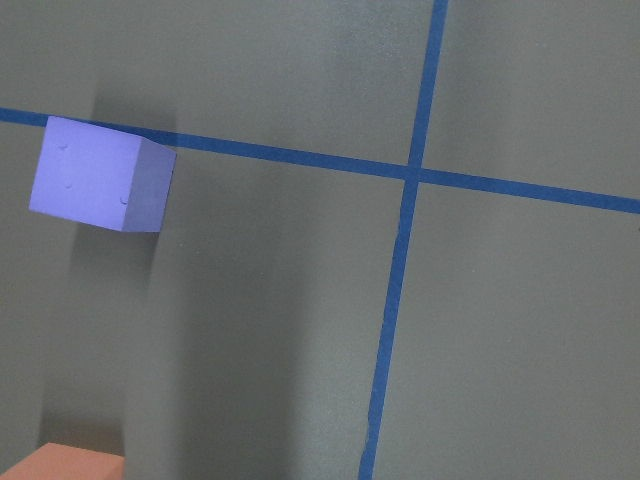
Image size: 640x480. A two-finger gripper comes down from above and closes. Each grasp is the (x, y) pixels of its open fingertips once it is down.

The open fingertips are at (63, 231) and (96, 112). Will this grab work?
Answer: Yes

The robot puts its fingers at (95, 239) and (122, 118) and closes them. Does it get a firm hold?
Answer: Yes

